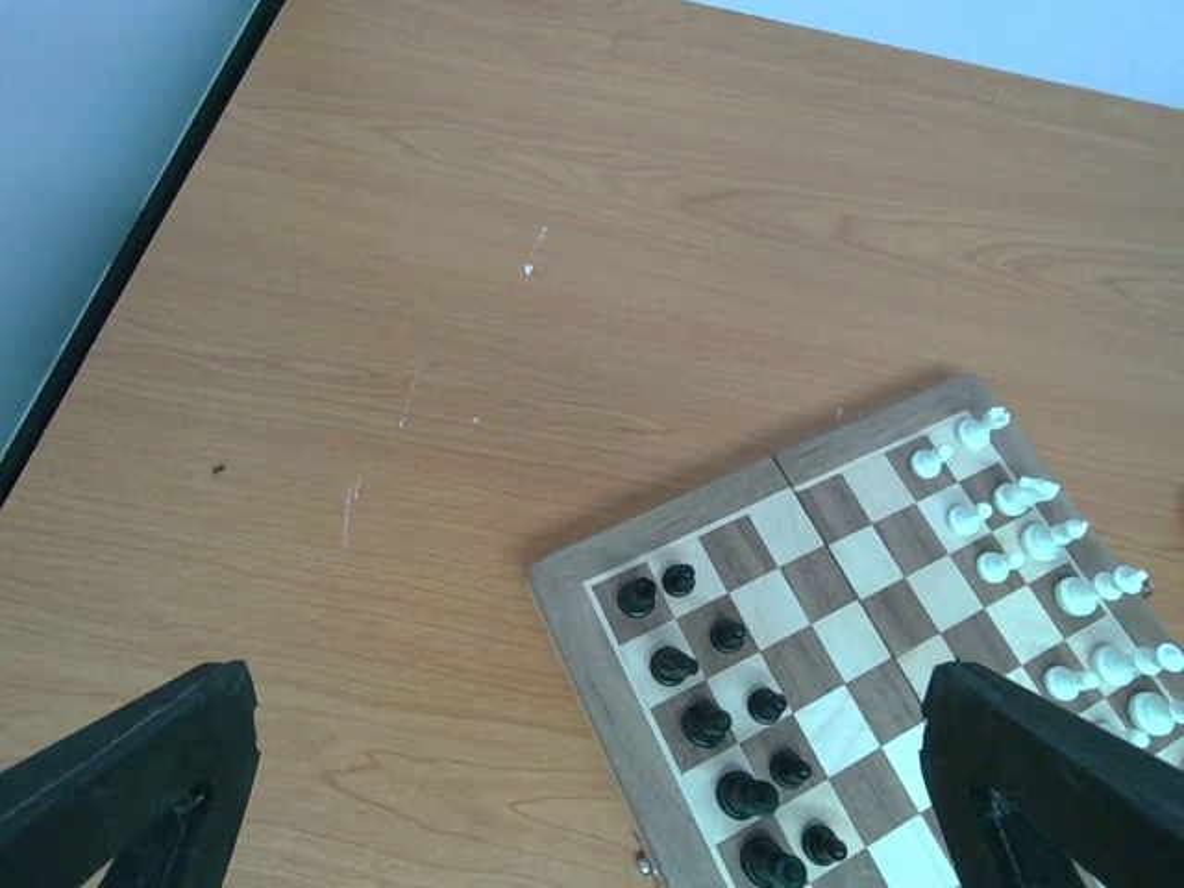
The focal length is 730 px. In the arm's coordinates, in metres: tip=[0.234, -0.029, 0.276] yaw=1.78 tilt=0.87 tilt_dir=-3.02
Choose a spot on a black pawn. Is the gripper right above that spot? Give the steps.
Black pawn: pixel (824, 846)
Spot straight below the gripper: (529, 761)
Gap right in the image ≈ 0.124 m
Gap up in the image ≈ -0.033 m
Image right, in the arm's axes = (cos(yaw), sin(yaw)) = (cos(1.78), sin(1.78)) = (-0.208, 0.978)
Image up, in the arm's axes = (-sin(yaw), cos(yaw)) = (-0.978, -0.208)
Move = gap right · image right + gap up · image up = 0.124 · (-0.208, 0.978) + (-0.033) · (-0.978, -0.208) = (0.006, 0.128) m
New position = tip + move = (0.234, -0.029) + (0.006, 0.128) = (0.240, 0.099) m
Length of the move = √(0.006² + 0.128²) = 0.128 m
Lined up (within 0.02 m)? 0.128 ≥ 0.02, so no
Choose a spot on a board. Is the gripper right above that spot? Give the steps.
Board: pixel (824, 546)
Spot straight below the gripper: (529, 761)
Gap right in the image ≈ 0.144 m
Gap up in the image ≈ 0.100 m
Image right, in the arm's axes = (cos(yaw), sin(yaw)) = (cos(1.78), sin(1.78)) = (-0.208, 0.978)
Image up, in the arm's axes = (-sin(yaw), cos(yaw)) = (-0.978, -0.208)
Move = gap right · image right + gap up · image up = 0.144 · (-0.208, 0.978) + 0.100 · (-0.978, -0.208) = (-0.128, 0.120) m
New position = tip + move = (0.234, -0.029) + (-0.128, 0.120) = (0.106, 0.091) m
Length of the move = √((-0.128)² + 0.120²) = 0.175 m
Lined up (within 0.02 m)? 0.175 ≥ 0.02, so no
